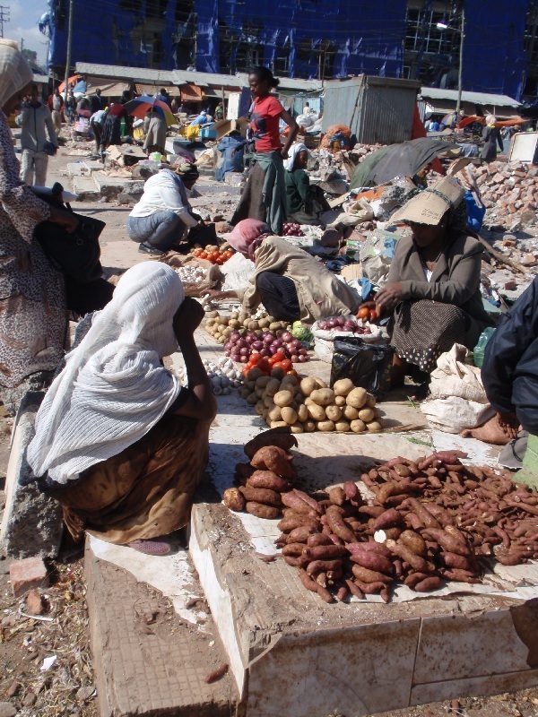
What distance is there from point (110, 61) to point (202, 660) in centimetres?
4600

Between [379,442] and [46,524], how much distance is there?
1.87 metres

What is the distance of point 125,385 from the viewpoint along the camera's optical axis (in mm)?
2557

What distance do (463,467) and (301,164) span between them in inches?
348

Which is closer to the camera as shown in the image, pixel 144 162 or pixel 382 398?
pixel 382 398

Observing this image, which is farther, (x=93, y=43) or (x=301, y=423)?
(x=93, y=43)

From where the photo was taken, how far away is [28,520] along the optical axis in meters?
2.88

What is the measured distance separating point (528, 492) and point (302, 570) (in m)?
1.25

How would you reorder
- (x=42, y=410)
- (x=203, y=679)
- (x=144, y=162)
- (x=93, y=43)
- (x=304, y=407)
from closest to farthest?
(x=203, y=679)
(x=42, y=410)
(x=304, y=407)
(x=144, y=162)
(x=93, y=43)

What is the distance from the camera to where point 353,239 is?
9203 millimetres

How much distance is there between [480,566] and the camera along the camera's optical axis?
249cm

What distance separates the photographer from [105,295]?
157 inches

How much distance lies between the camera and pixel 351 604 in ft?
7.23

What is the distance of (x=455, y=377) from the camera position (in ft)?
13.0

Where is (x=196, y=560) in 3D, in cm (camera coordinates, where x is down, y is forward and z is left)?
(88, 275, 31)

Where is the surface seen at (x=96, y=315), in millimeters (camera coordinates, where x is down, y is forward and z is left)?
(-186, 2748, 752)

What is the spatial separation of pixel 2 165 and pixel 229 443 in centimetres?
192

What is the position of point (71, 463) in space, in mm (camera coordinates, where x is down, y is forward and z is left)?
(437, 2613, 819)

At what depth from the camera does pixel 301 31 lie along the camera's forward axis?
42688 mm

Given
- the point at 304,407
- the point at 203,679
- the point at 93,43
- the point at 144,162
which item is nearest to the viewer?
the point at 203,679

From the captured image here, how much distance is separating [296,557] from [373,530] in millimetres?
365

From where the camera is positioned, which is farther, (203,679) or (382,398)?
(382,398)

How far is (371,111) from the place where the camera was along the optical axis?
2164 centimetres
